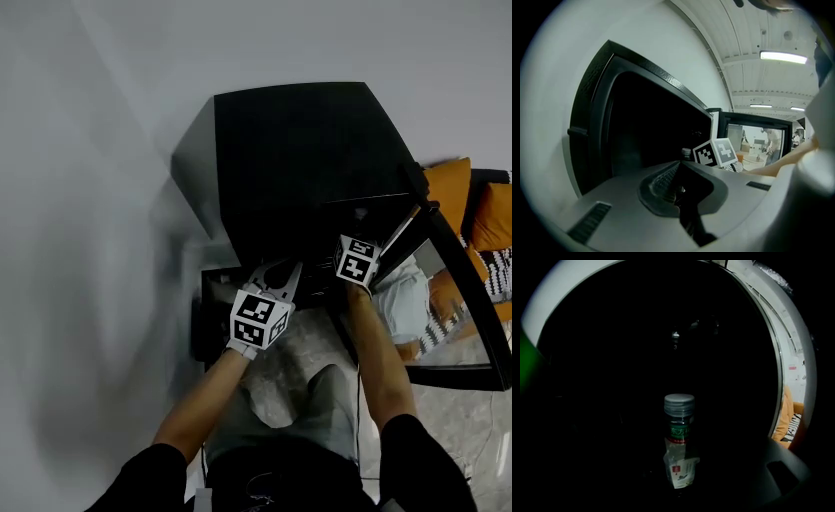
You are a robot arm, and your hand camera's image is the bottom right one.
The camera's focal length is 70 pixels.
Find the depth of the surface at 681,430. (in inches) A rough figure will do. 3 in.
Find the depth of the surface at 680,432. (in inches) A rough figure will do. 3 in.
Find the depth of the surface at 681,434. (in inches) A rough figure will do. 3 in.
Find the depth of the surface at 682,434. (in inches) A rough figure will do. 3 in.
